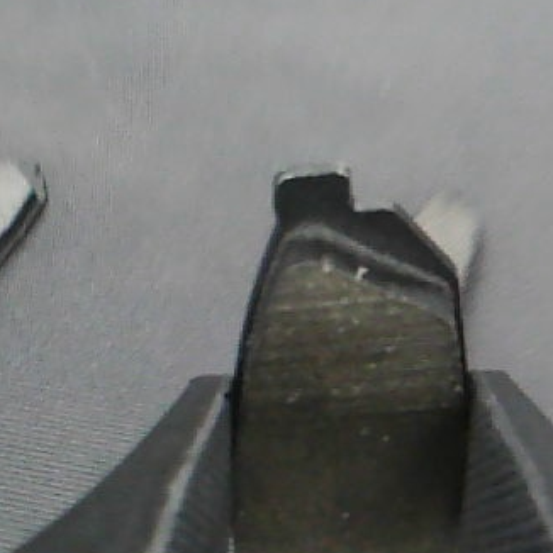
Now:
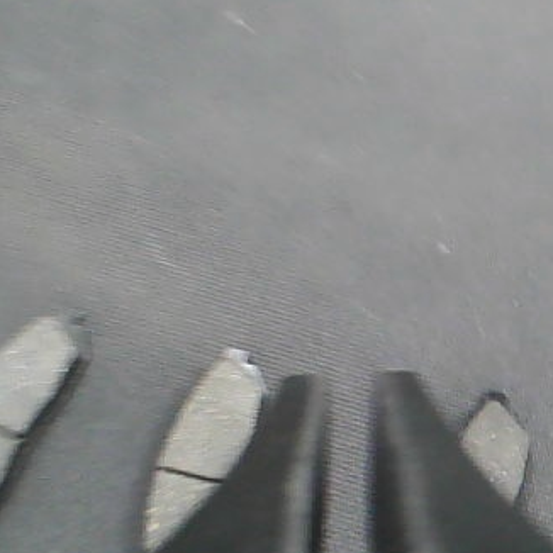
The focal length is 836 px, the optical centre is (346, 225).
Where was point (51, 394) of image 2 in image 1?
[8, 224]
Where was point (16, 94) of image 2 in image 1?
out of view
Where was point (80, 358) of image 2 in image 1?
[35, 195]
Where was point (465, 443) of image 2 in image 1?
[412, 226]
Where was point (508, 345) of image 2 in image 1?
[453, 156]
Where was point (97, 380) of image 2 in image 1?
[56, 217]
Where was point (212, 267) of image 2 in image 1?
[166, 121]
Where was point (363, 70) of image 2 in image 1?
out of view
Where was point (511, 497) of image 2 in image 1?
[460, 263]
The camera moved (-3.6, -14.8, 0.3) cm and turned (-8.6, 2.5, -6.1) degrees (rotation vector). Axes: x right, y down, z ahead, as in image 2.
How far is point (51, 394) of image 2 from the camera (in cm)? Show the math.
Match in image 1: (8, 224)
Lens distortion: small
Corrected for the turn = (8, 224) rotated by (8.6, -2.5, 6.1) degrees = (-32, 57)
Parallax in y = 57 - 394 = -337 px
Pixels from centre = 57 - 225 = -168 px
Depth = (focal length * move down - pixels from centre * move ahead) / parallax = (836 * (-14.8) - (-168) * 0.3) / (-337) = (-12372.8 - (-50.4)) / (-337) = -12322.4 / (-337) = 36.6 cm
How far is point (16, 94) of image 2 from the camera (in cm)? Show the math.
Match in image 1: out of view, so can't triangulate
Estimated depth ~ 44.9 cm
